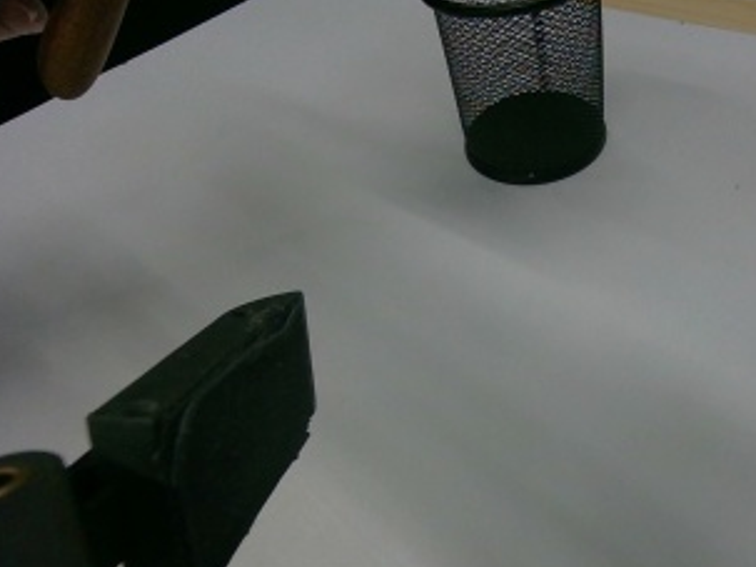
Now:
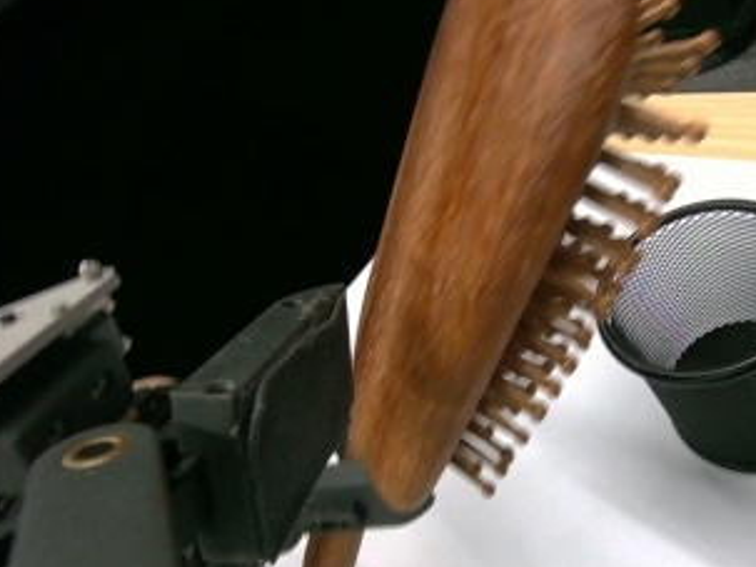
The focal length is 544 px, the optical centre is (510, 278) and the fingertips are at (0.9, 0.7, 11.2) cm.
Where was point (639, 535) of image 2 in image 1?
[409, 222]
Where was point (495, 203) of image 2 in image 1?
out of view
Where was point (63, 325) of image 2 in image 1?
out of view
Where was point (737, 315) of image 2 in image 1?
[538, 86]
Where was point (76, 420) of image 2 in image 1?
out of view
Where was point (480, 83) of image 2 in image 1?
out of view
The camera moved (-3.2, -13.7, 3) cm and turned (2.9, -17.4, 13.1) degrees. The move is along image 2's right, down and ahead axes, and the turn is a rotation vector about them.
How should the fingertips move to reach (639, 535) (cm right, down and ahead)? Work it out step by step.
In image 1: (409, 222)
Lens distortion: small
With the camera's turn undone = (409, 222) rotated by (-2.9, 17.4, -13.1) degrees = (568, 255)
Disparity in y = 255 − 535 = -280 px
Pixels from centre = 255 − 278 = -23 px
Depth = (focal length × move down − pixels from centre × move ahead) / disparity = (544 × (-13.7) − (-23) × 3) / (-280) = (-7452.8 − (-69)) / (-280) = -7383.8 / (-280) = 26.4 cm
Right of the camera = (x − centre x) × depth / focal length = (639 − 510) × 26.4 / 544 = 6.3 cm
Down from the camera = (y − centre y) × depth / focal length = (535 − 278) × 26.4 / 544 = 12.5 cm
From the fingertips = (right, down, depth) − fingertips = (6.3, 12.5, 26.4) − (0.9, 0.7, 11.2) = (5.4, 11.8, 15.2) cm
Would the fingertips close on that exact spot? no
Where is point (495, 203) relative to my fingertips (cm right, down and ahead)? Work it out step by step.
In image 1: out of view, so can't triangulate
Depth by eye ≈ 9.5 cm
Right of the camera = (x − centre x) × depth / focal length = (495 − 510) × 9.5 / 544 = -0.3 cm
Down from the camera = (y − centre y) × depth / focal length = (203 − 278) × 9.5 / 544 = -1.3 cm
From the fingertips = (right, down, depth) − fingertips = (-0.3, -1.3, 9.5) − (0.9, 0.7, 11.2) = (-1.2, -2.0, -1.7) cm
Would the fingertips close on that exact spot? no
